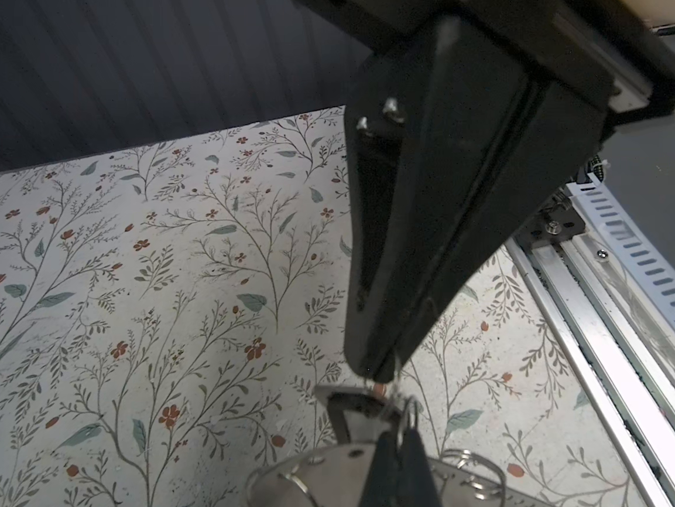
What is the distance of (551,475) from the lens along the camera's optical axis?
0.251 metres

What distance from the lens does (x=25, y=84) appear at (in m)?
0.638

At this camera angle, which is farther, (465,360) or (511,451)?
(465,360)

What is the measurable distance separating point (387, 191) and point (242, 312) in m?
0.300

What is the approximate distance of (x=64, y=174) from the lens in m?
0.614

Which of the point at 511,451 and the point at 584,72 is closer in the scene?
the point at 584,72

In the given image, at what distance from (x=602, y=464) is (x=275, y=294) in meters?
0.294

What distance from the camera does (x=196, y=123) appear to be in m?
0.694

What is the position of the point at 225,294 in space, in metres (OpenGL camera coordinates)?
(-0.105, -0.036, -0.411)

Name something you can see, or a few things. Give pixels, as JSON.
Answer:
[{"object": "dark-rimmed tag", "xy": [351, 411]}]

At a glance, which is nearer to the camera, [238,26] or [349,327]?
[349,327]

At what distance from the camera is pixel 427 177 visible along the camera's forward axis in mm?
81

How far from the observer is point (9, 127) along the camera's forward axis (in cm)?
68.1

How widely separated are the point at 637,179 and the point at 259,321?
428 millimetres

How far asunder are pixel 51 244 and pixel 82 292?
106 millimetres

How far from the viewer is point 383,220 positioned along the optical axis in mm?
115

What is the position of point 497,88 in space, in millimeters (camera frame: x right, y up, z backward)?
(33, 32, -75)

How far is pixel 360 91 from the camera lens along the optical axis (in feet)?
0.379
